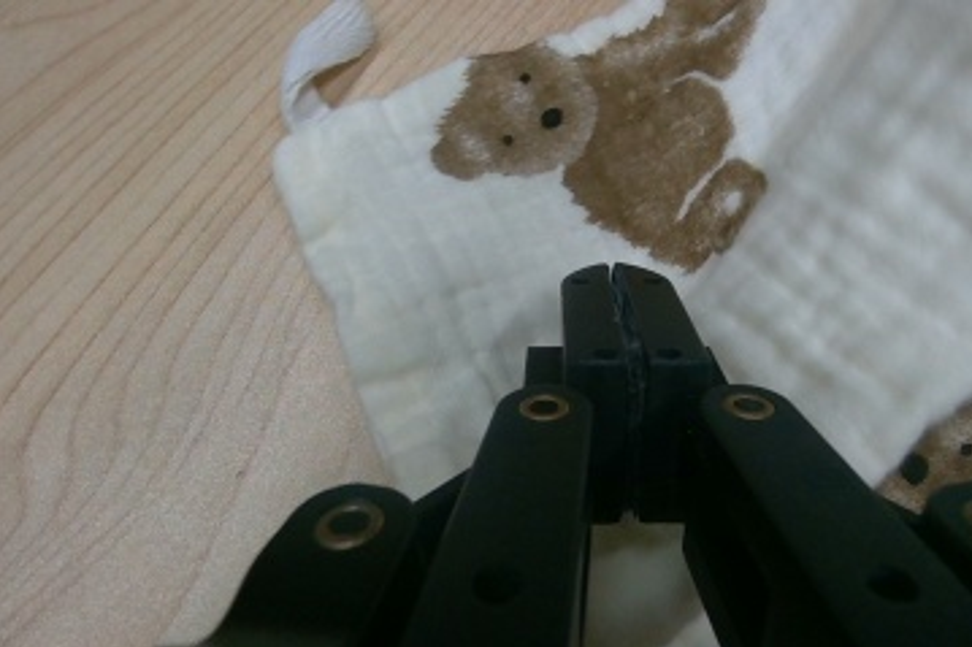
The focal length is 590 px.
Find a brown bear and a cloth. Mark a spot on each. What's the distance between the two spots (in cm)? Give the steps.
Brown bear: at (613, 115), depth ≈ 12.7 cm
Cloth: at (686, 155), depth ≈ 12.5 cm
Offset across the image ≈ 1.8 cm
Depth offset = 12.7 − 12.5 = 0.2 cm
Straight-line distance = √(offset across the image² + depth offset²) = √(1.8² + 0.2²) = 1.8 cm
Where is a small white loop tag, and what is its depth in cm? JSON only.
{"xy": [334, 39], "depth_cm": 12.9}
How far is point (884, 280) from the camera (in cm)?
10.0
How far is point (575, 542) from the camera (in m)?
0.05
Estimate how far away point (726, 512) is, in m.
0.07
